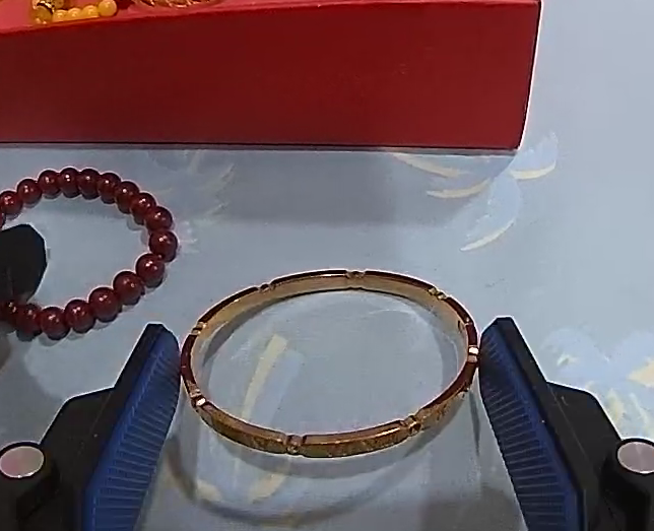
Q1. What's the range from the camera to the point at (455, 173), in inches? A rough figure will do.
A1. approx. 6 inches

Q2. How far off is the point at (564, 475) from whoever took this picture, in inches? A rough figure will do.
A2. approx. 3 inches

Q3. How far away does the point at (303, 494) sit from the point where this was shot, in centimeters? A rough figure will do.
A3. approx. 13 centimeters

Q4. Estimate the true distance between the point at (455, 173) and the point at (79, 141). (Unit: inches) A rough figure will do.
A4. approx. 5 inches

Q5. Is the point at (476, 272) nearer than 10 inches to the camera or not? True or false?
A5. true

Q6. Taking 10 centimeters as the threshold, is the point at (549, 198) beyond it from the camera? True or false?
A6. true

